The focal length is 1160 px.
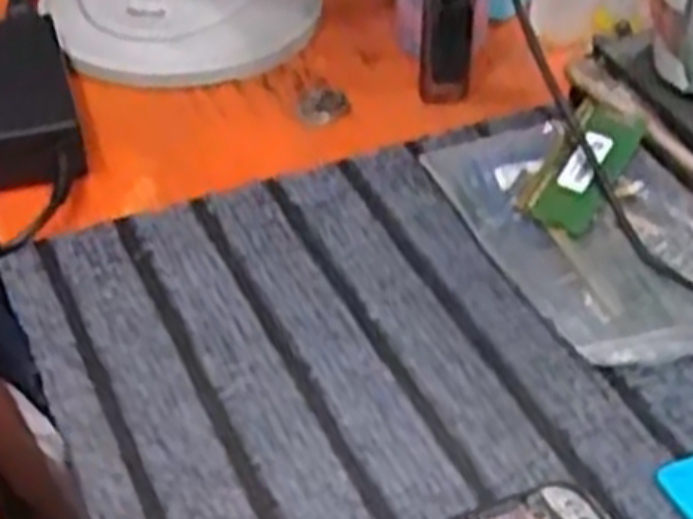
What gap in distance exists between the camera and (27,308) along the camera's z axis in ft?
1.56

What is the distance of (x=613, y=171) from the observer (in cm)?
50.3

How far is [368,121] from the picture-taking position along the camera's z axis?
1.962ft

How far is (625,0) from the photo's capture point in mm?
587

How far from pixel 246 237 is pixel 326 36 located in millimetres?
189

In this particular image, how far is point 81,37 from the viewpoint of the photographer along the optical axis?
62.3cm

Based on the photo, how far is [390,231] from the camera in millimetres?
515

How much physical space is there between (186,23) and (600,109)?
0.23m

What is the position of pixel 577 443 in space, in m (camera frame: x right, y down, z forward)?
(0.081, 0.065, 0.412)

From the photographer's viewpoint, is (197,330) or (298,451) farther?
(197,330)

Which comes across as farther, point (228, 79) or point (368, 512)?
point (228, 79)

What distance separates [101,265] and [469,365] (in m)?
0.16

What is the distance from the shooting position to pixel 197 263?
1.595 feet

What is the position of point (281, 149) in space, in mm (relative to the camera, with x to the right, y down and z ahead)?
(-33, -54, 586)

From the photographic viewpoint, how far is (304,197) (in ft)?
1.73

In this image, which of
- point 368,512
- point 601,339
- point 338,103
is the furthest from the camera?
point 338,103

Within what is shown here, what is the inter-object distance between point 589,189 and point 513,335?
8.0cm

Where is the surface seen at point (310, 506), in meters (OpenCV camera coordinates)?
(-0.012, 0.084, 0.391)

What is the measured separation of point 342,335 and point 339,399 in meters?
0.04

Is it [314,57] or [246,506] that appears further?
[314,57]

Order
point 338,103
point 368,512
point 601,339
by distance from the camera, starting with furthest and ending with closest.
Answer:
point 338,103 > point 601,339 > point 368,512

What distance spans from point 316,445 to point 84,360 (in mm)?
103

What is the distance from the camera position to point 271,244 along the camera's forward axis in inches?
19.85
